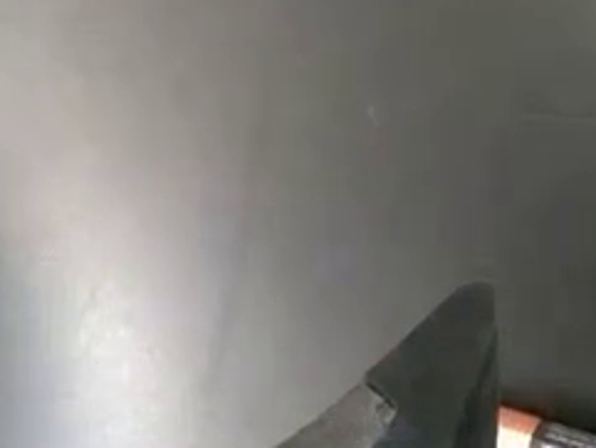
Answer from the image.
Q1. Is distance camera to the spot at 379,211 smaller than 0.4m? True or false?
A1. True

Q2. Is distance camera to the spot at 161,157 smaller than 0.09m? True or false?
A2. False

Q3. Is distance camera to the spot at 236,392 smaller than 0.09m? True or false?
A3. False

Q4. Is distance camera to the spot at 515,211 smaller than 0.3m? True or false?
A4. True

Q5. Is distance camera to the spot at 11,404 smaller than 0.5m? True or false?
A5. True

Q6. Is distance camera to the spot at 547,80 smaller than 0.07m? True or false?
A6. False

